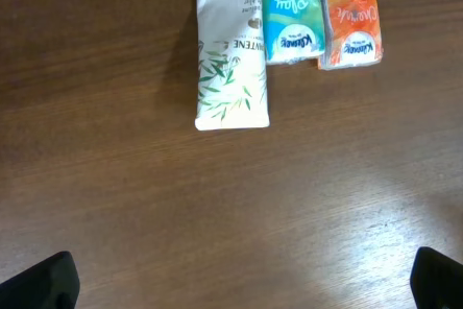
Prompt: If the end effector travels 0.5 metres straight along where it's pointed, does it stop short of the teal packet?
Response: nope

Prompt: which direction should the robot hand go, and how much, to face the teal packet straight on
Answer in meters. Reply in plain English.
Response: That's 0.038 metres right and 0.039 metres up.

